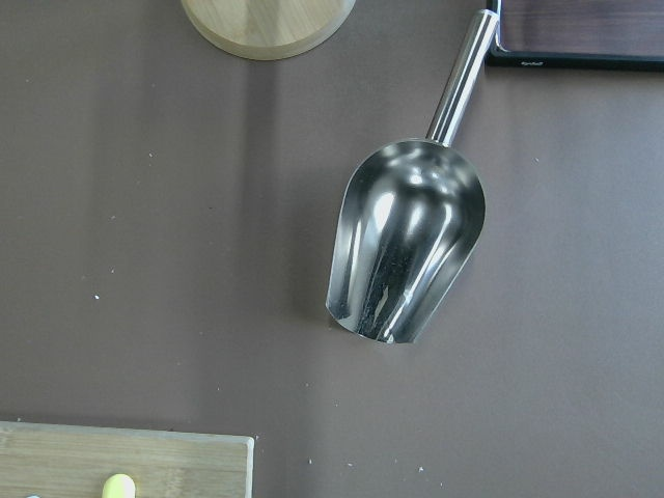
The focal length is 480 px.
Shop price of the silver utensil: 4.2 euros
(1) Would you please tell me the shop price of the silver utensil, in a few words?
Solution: 4.2 euros
(2) Report the depth value at the metal scoop at (408,249). Answer in mm. Digits only.
Solution: 341
(3) What's the camera's distance to the point at (106,148)? Answer in mm. Digits only.
Solution: 386
(4) I need the actual distance from the metal scoop at (408,249) to the point at (368,267), not the on-screen one. Answer in mm. Digits only.
Solution: 31
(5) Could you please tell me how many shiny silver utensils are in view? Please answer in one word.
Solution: One
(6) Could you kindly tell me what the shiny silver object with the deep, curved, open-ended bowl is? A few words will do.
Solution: A metal scoop
(7) How far is the point at (106,148) from the point at (32,107)? Answer in mm. Digits only.
Solution: 74
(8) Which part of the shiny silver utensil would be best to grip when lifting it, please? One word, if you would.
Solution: Handle
